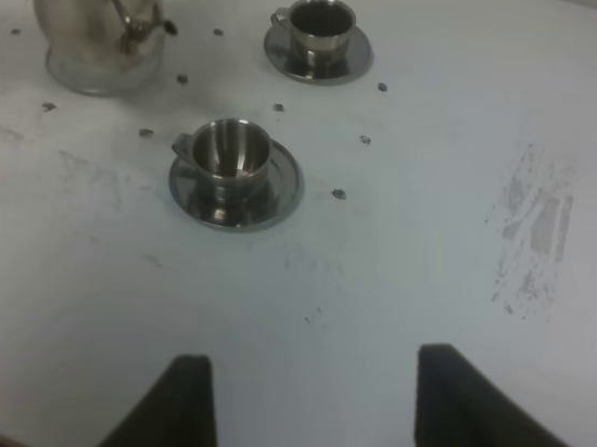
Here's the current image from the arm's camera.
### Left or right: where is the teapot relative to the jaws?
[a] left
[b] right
a

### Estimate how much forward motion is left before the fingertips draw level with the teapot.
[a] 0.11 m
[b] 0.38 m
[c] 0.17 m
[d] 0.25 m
b

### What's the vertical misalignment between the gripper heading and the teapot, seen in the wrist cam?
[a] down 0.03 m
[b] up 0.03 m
b

